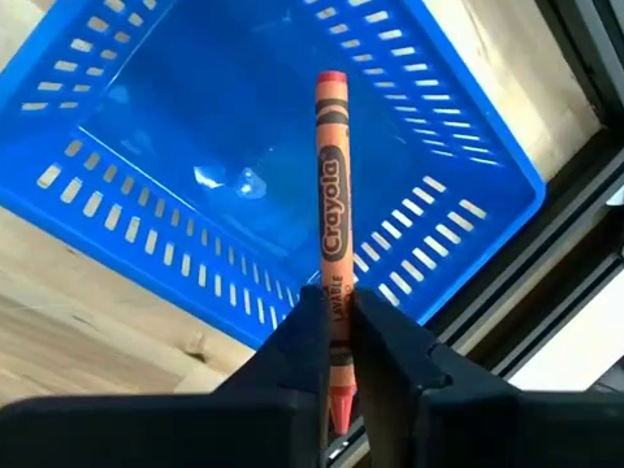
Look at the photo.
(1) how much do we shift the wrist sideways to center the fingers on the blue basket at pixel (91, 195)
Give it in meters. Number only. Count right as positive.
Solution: -0.078
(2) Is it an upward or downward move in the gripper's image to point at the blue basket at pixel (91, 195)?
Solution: up
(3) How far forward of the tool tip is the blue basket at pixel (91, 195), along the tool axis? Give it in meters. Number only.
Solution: 0.031
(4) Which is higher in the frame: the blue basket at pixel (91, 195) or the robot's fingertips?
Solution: the blue basket at pixel (91, 195)
